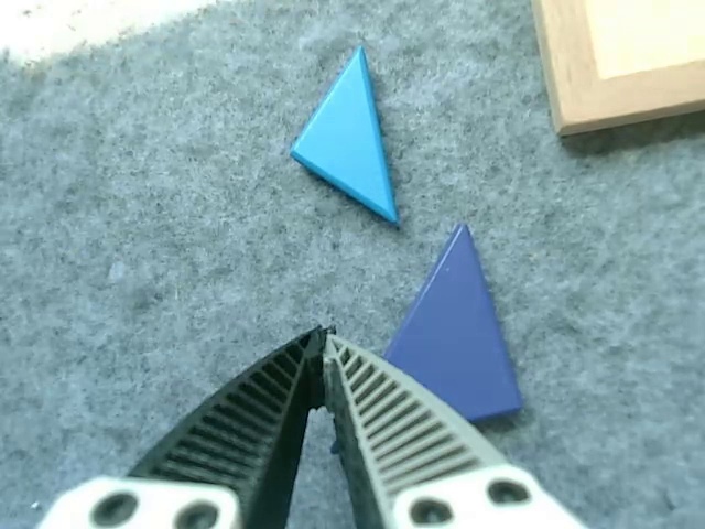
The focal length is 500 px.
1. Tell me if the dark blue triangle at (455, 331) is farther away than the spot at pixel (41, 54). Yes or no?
No.
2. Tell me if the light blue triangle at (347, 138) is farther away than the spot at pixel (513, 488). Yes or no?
Yes.
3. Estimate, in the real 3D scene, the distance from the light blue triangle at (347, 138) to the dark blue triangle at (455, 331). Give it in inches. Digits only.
2.2
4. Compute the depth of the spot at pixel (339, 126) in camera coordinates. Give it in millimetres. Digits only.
129
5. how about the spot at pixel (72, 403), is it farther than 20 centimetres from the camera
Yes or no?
No.
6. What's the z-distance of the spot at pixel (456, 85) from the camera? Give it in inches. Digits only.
5.2
